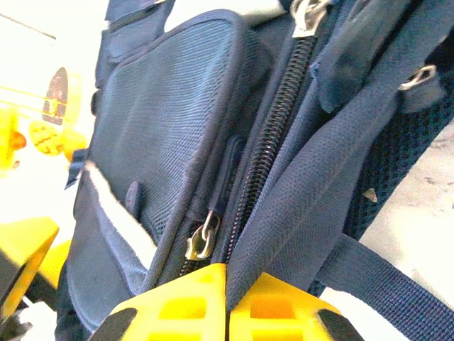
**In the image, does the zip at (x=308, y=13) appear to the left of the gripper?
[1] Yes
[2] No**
[2] No

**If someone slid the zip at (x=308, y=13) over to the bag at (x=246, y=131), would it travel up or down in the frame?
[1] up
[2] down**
[2] down

